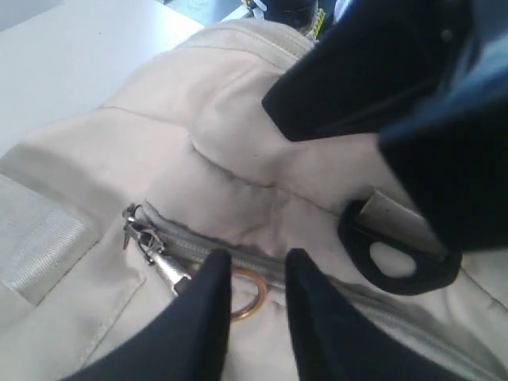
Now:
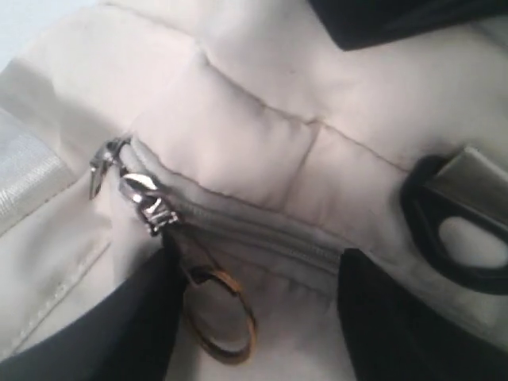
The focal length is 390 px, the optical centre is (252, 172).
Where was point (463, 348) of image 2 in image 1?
on the gripper
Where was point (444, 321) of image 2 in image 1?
on the gripper
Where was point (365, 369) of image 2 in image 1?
on the gripper
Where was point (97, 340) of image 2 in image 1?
on the gripper
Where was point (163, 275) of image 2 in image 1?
on the gripper
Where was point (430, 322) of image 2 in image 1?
on the gripper
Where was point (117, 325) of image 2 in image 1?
on the gripper
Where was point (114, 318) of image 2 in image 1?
on the gripper
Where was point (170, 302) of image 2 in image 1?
on the gripper
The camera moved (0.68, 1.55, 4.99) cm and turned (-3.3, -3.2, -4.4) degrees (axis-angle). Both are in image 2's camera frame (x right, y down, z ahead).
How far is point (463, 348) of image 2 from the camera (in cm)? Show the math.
In image 1: it moves with the camera, so can't triangulate
Depth: about 6.8 cm
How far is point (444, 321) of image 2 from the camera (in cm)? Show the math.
In image 1: it moves with the camera, so can't triangulate
Depth: about 7.9 cm
